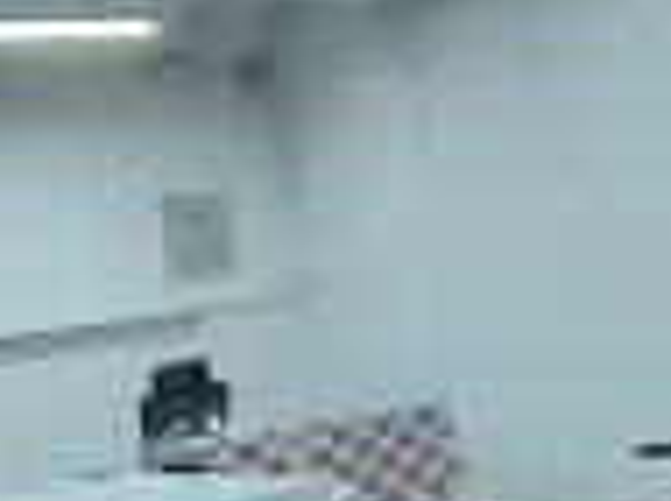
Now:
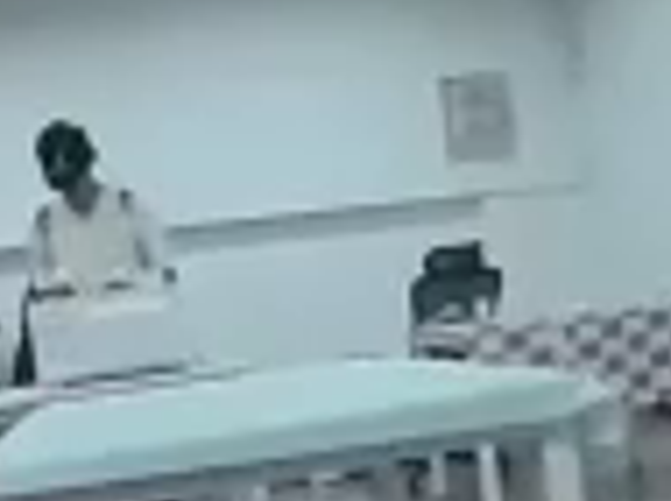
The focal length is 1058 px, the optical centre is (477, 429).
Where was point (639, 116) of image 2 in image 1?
[352, 233]
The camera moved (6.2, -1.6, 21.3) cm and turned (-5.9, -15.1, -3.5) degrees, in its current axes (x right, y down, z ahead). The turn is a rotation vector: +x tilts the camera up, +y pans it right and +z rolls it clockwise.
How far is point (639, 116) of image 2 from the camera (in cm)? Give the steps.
Same point in image 1: (352, 233)
Lens distortion: too large to triangulate
Estimated depth ≈ 602.3 cm
